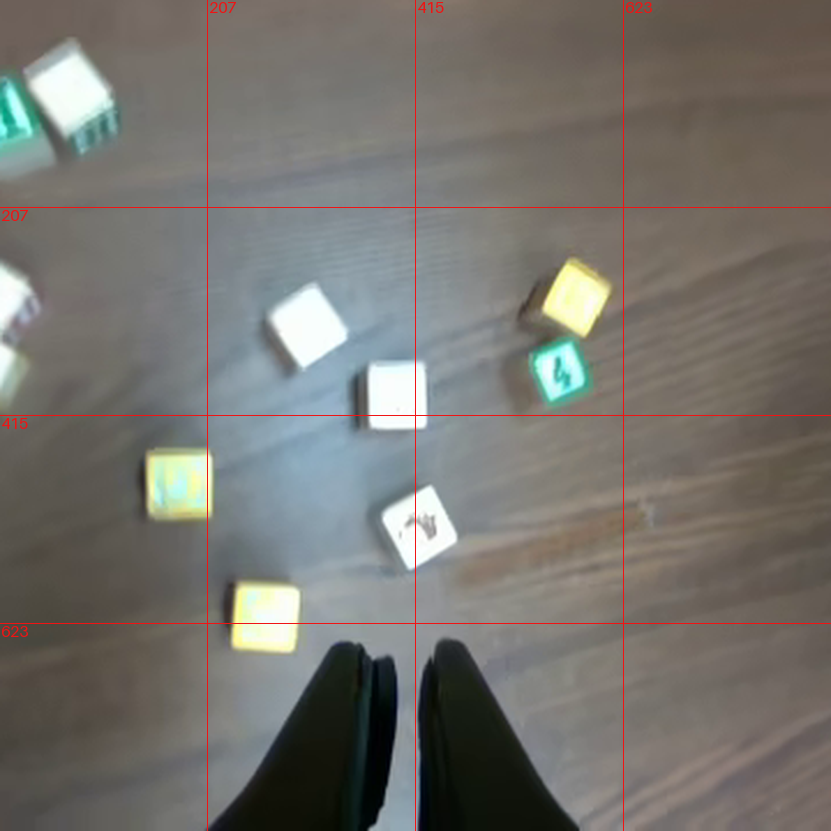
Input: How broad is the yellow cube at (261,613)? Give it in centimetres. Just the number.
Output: 2.9
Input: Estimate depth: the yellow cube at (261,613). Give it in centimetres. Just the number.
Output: 35.4
